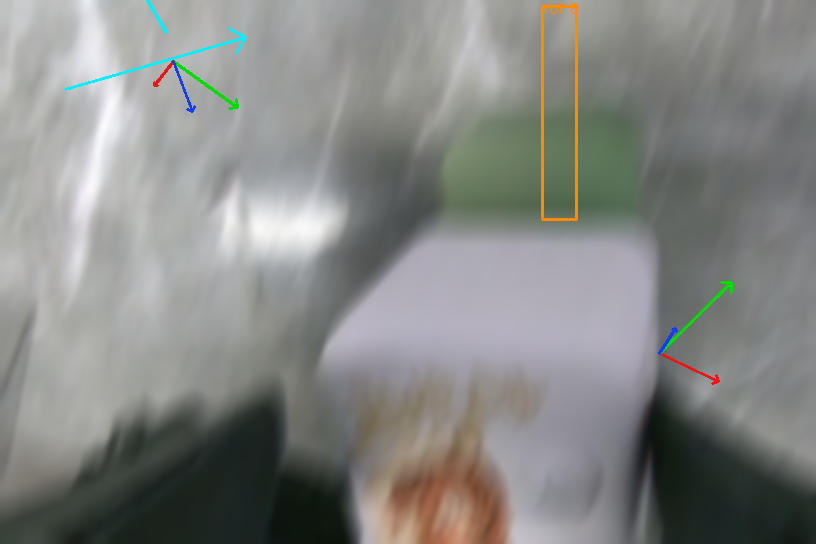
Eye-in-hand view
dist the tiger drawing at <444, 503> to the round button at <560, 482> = 2 cm
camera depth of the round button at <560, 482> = 13 cm
